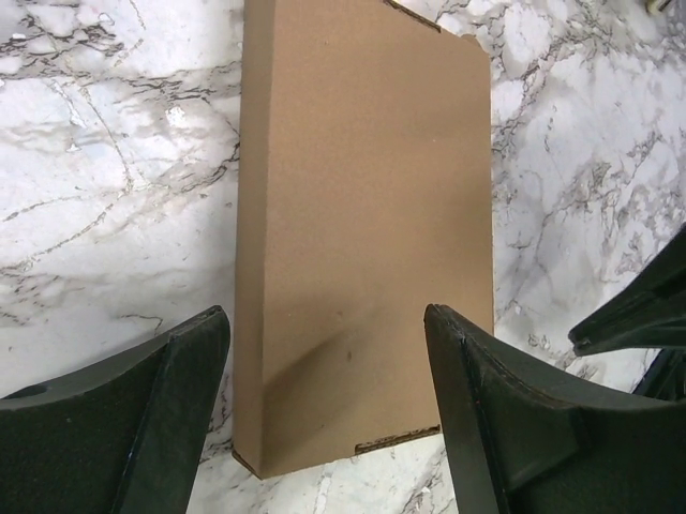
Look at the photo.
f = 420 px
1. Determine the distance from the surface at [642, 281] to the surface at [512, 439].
About 17.9 centimeters.
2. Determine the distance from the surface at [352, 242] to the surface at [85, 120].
About 10.6 centimeters.
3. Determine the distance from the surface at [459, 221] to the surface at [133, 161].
About 14.7 centimeters.
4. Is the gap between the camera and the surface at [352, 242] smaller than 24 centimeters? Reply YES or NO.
YES.
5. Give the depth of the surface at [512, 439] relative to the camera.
About 7.5 centimeters.
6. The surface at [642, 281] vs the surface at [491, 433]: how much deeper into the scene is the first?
About 12.2 centimeters.
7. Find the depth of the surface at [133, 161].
About 15.6 centimeters.
